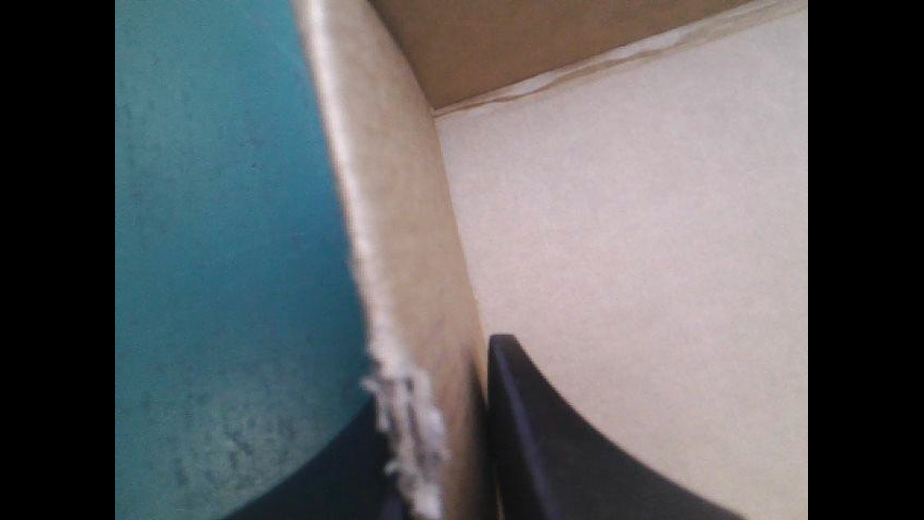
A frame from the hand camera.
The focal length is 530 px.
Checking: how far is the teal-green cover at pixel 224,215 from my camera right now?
around 18.0 cm
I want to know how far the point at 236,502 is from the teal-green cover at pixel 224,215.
around 9.1 cm
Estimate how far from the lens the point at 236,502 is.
around 17.0 cm
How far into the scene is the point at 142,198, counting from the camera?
around 18.1 cm
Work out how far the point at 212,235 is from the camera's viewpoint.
around 17.9 cm
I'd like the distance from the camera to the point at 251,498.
around 17.0 cm
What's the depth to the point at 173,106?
around 18.4 cm
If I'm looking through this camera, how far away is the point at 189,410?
around 17.3 cm
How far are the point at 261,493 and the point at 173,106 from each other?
around 13.1 cm
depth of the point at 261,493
around 17.0 cm
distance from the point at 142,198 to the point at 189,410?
around 7.2 cm
